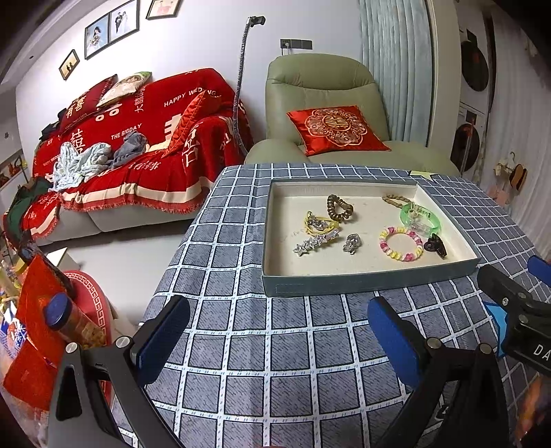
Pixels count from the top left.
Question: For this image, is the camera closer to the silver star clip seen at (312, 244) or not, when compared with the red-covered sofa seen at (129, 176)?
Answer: Yes

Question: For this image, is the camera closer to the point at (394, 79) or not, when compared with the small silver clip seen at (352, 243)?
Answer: No

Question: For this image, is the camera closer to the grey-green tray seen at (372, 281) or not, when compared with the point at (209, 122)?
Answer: Yes

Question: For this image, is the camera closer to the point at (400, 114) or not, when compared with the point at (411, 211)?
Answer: No

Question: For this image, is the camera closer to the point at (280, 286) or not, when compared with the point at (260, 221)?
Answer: Yes

